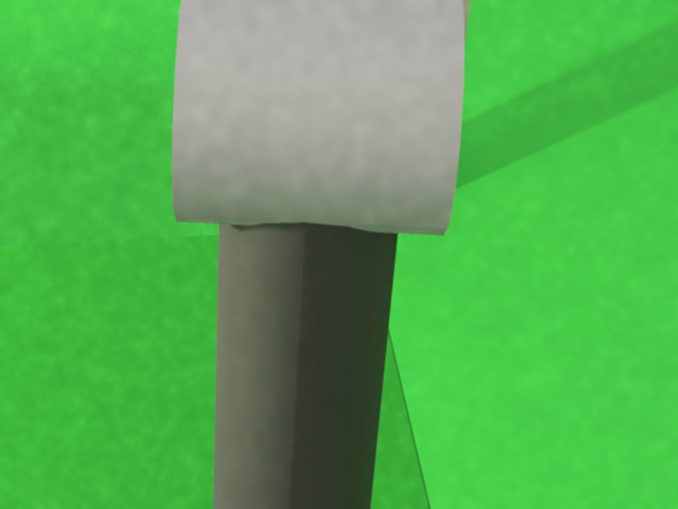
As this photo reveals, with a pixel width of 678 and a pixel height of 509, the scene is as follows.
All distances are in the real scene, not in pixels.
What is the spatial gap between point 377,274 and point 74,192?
1759 mm

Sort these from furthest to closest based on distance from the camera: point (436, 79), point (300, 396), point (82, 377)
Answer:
1. point (82, 377)
2. point (300, 396)
3. point (436, 79)

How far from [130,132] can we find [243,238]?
185.8cm

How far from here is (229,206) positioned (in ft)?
2.282

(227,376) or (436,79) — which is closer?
(436,79)

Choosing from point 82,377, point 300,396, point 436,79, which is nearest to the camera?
point 436,79

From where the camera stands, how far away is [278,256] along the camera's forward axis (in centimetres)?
72.4

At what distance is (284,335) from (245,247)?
0.142 ft

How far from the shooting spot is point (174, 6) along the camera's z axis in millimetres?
2800

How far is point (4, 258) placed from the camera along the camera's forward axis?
1.377 metres

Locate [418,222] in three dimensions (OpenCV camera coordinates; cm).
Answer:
(3.1, -1.2, 70.1)

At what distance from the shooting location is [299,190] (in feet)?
2.250

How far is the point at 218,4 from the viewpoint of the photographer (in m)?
0.682

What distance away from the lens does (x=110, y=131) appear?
8.407 ft

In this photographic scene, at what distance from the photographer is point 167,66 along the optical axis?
2.684 meters

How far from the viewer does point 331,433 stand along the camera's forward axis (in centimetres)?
78.6

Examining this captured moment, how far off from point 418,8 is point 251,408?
7.85 inches

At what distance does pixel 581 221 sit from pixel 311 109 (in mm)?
1836

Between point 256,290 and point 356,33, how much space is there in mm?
123

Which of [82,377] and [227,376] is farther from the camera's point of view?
[82,377]

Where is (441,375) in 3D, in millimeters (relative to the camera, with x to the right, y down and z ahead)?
(128, 151, 2241)

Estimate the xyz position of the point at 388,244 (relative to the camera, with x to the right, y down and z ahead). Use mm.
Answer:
(21, -4, 741)

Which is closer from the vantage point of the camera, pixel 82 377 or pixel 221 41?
pixel 221 41
